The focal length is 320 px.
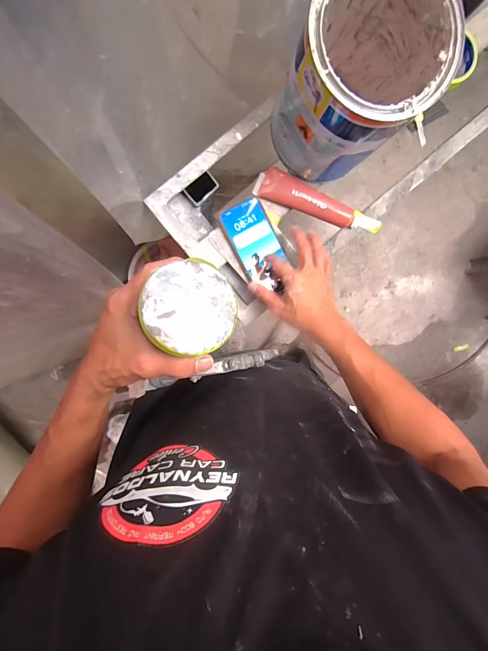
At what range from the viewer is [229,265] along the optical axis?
0.546 meters

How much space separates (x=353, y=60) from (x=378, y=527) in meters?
0.593

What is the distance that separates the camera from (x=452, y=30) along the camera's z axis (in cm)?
33.1

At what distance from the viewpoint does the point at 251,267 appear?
52.7 centimetres

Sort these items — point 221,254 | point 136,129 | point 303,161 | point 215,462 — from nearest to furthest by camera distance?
point 215,462, point 136,129, point 303,161, point 221,254

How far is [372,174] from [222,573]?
151.6 centimetres

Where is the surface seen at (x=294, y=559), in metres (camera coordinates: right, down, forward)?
(0.027, 0.124, 0.168)

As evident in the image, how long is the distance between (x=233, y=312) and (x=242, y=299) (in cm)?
29.3

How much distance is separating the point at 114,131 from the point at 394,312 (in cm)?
135.2

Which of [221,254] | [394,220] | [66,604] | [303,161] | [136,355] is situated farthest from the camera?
[394,220]

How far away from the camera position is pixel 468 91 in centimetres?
143.0

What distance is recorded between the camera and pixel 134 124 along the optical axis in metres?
0.412

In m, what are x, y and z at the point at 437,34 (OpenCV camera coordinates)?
(0.220, -0.331, 0.360)

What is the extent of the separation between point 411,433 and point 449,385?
1272mm

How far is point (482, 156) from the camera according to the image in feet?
4.615

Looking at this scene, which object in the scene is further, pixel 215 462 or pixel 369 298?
pixel 369 298

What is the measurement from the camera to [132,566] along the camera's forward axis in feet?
0.500

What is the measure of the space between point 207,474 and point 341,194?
4.571 ft

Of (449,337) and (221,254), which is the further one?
(449,337)

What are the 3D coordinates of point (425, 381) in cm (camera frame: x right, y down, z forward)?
(81.9, 25.2, 143.0)

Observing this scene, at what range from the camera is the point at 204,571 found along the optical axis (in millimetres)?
151

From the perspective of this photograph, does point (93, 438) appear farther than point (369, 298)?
No

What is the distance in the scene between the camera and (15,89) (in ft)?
0.617
